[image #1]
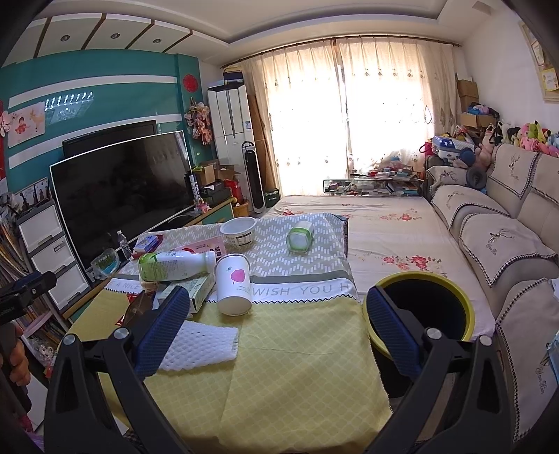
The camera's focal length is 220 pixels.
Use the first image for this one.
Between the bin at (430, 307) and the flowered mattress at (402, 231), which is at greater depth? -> flowered mattress
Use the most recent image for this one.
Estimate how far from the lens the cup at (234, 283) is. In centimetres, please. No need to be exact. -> 32
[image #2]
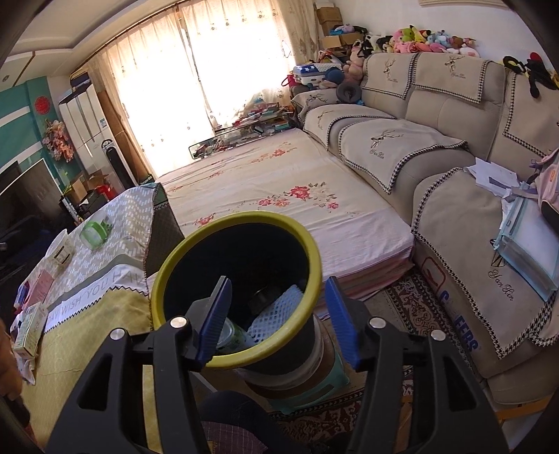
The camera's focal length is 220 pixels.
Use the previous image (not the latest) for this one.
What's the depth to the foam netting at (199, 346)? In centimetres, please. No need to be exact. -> 25
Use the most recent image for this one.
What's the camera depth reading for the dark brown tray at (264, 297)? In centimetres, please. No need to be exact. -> 38
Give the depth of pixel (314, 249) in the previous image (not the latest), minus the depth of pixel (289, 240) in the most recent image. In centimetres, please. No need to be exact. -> 18
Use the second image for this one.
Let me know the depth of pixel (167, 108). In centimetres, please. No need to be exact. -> 215
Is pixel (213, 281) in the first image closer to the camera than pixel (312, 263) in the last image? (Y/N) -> N
